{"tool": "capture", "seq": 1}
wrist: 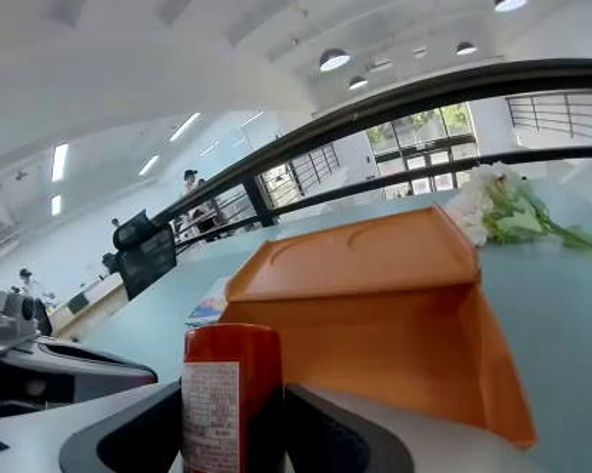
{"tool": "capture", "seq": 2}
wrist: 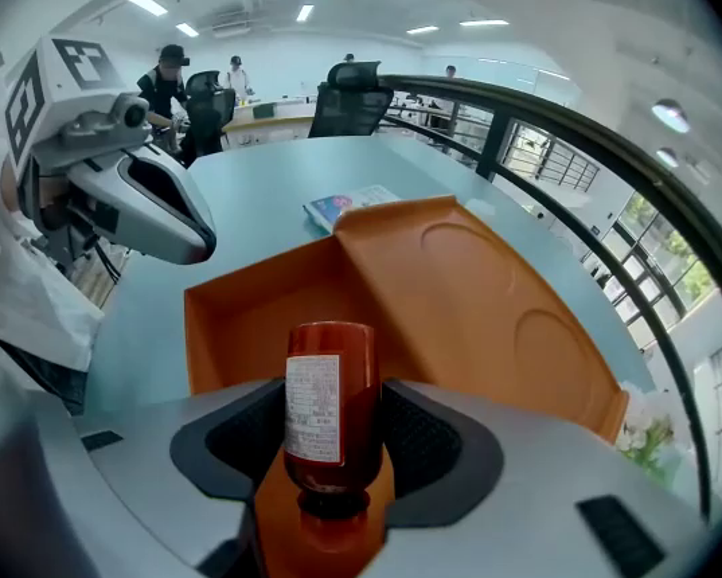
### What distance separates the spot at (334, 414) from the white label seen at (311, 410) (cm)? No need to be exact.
1

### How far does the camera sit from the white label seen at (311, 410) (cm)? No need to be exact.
8

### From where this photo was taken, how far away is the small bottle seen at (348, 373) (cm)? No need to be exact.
10

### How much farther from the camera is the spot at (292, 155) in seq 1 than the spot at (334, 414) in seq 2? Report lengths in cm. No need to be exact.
63

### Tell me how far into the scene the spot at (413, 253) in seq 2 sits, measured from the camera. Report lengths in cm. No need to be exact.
15

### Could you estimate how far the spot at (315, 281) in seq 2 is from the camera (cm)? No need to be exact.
19

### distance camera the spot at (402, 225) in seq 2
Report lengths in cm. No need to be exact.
17

